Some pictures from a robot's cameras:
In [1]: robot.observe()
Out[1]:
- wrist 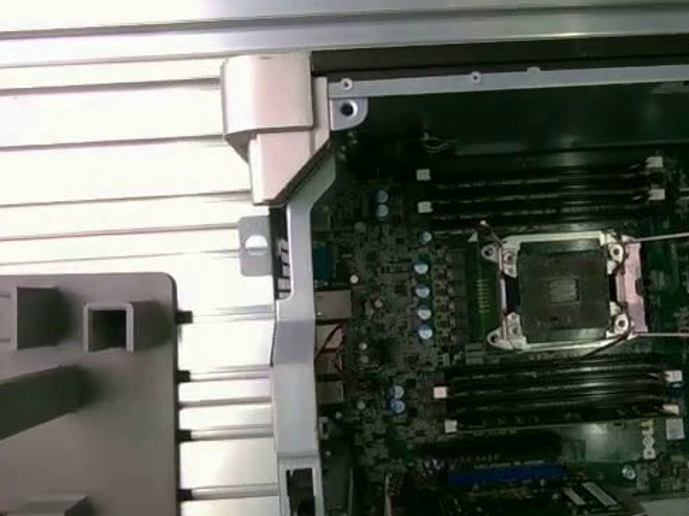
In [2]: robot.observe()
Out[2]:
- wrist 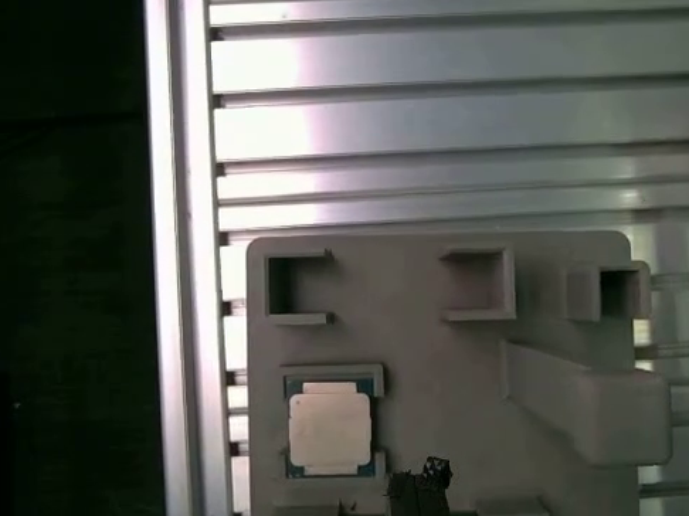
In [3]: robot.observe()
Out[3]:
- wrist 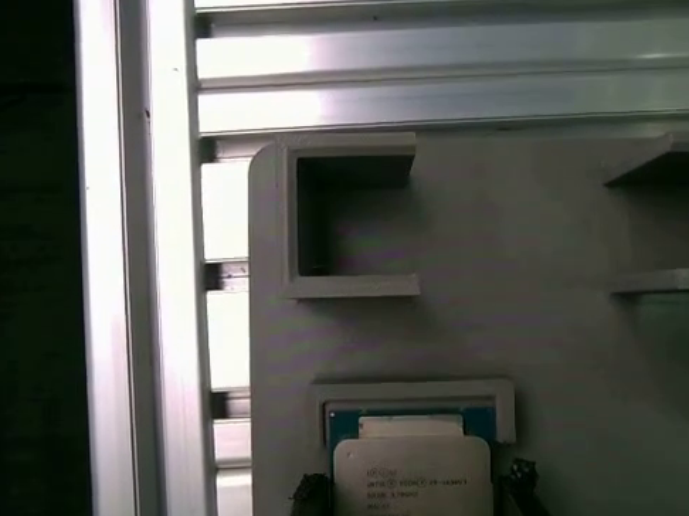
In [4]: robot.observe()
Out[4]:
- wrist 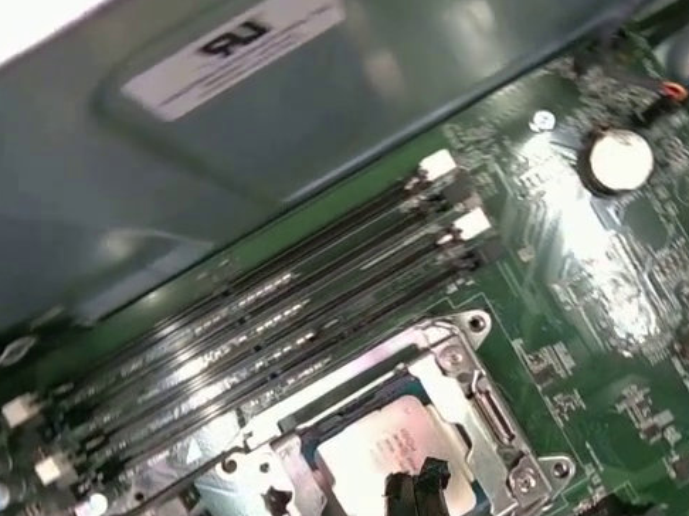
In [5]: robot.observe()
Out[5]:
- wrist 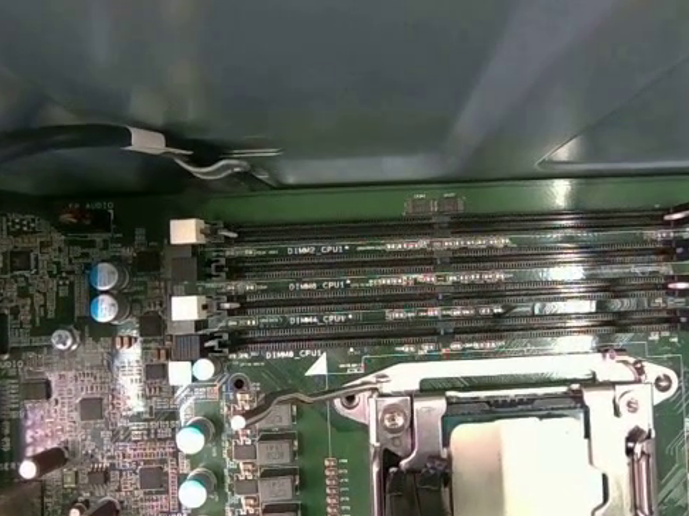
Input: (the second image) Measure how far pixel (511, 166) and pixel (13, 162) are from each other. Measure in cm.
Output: Straight line: 118.0 centimeters.
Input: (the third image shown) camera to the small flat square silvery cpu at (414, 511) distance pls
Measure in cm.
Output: 14.4 centimeters or so.
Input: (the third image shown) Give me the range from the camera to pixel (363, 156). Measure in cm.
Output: Close to 13.3 centimeters.
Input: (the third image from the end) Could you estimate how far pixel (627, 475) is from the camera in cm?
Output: 16.1 centimeters from the camera.
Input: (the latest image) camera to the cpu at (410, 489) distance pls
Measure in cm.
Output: 14.6 centimeters or so.
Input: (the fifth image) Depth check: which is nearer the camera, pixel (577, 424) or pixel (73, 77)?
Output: That would be pixel (73, 77).
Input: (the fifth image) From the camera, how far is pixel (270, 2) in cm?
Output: Pixel (270, 2) sits about 7.4 centimeters away.
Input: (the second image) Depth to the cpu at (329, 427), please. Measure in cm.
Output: It's 29.4 centimeters away.
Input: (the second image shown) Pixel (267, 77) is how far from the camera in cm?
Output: The depth is 33.1 centimeters.
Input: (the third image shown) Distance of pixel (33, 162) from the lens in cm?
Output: It's 104.4 centimeters away.
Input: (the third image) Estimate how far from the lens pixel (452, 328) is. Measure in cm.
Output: I'd estimate 16.6 centimeters.
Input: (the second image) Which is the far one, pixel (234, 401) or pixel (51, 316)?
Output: Pixel (51, 316), I'd say.
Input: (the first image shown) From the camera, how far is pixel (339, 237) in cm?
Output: 36.6 centimeters from the camera.
